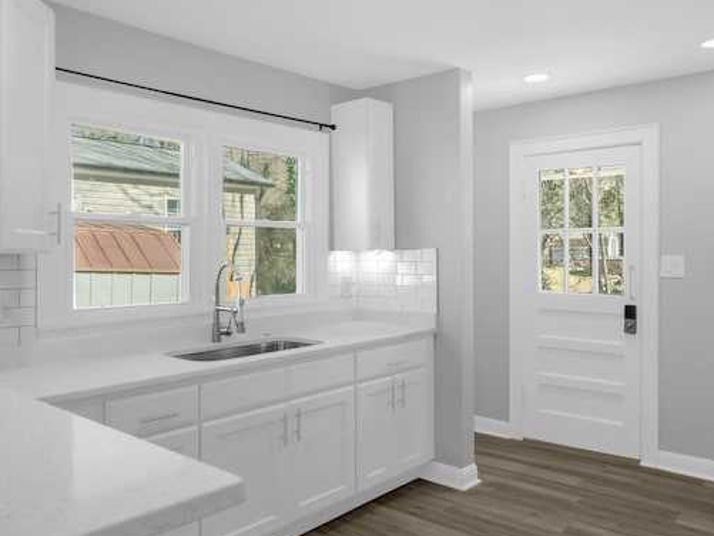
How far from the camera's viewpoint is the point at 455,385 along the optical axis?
11.9ft

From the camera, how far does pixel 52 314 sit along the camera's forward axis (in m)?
2.71

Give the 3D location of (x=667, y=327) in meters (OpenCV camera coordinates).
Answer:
(1.92, 0.37, 3.73)

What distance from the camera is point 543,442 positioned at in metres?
4.33

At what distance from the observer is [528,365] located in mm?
4412

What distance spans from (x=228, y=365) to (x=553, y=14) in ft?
6.90

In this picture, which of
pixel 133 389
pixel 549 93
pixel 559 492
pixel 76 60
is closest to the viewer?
pixel 133 389

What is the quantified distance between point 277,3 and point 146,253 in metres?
1.35

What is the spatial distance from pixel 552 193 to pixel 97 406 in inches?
128

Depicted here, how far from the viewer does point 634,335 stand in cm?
389

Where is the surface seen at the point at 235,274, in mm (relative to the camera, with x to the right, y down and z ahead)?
(-635, 34, 3290)

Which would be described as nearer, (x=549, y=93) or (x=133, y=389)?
(x=133, y=389)

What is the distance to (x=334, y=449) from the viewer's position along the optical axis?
3043 mm

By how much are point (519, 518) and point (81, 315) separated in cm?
233

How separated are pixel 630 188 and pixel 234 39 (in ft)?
8.45

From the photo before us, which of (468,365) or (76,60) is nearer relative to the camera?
(76,60)

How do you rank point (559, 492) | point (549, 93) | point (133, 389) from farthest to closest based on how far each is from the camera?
point (549, 93)
point (559, 492)
point (133, 389)

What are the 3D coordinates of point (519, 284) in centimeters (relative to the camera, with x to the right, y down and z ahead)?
(118, 12, 443)

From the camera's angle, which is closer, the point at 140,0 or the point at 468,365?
the point at 140,0

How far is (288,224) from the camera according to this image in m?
3.73

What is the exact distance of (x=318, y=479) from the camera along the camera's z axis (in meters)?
2.95

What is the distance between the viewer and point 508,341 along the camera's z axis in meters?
4.50

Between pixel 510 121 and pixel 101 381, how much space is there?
3328 millimetres
